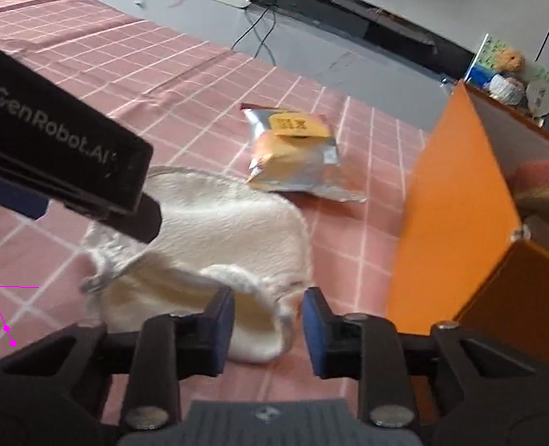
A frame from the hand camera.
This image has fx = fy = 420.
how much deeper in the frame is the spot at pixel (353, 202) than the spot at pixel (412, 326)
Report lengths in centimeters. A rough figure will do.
Looks like 15 centimetres.
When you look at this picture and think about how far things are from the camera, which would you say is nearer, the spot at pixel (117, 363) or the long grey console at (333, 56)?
The spot at pixel (117, 363), I think.
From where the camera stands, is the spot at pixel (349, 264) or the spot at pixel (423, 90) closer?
the spot at pixel (349, 264)
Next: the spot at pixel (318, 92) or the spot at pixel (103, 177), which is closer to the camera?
The spot at pixel (103, 177) is closest.
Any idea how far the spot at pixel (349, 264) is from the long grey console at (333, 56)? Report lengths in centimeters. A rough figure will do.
About 132 centimetres apart.
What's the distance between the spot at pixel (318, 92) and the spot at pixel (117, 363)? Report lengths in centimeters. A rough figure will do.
Estimated: 50 centimetres.
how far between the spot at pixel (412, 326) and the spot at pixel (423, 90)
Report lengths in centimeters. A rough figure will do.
About 140 centimetres apart.
